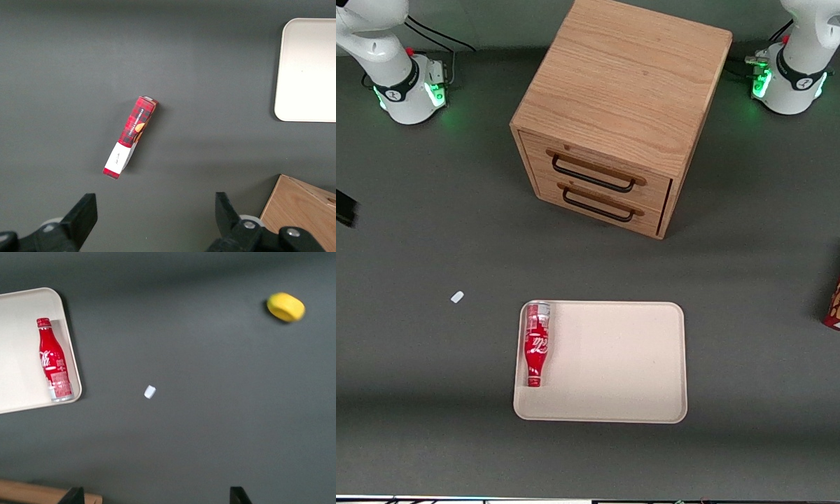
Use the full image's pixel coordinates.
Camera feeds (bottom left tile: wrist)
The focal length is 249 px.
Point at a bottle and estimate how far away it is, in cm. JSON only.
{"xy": [54, 361], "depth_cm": 56.1}
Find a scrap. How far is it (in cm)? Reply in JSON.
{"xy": [150, 392], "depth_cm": 62.1}
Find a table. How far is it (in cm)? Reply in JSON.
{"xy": [218, 444], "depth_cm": 65.6}
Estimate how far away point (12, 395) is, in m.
0.61
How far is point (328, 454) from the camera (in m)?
0.67
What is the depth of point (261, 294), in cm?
58.2
